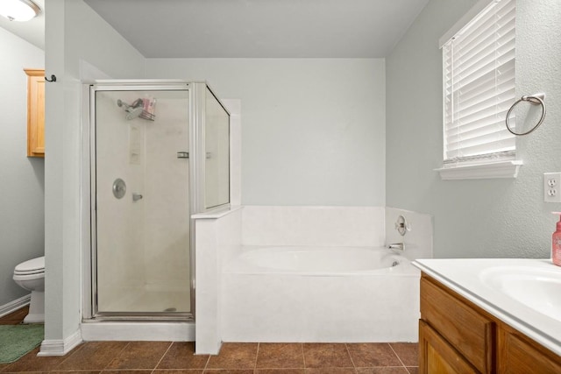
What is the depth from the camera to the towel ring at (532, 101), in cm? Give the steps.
Edges: (525, 95), (525, 135)
Real span parallel to the image plane ~ 15.0 cm
Apparent span = 135 - 95 = 40 px
Focal length ~ 280 px
Distance = focal length * real span / apparent span = 280 * 15.0 / 40 = 105.0 cm
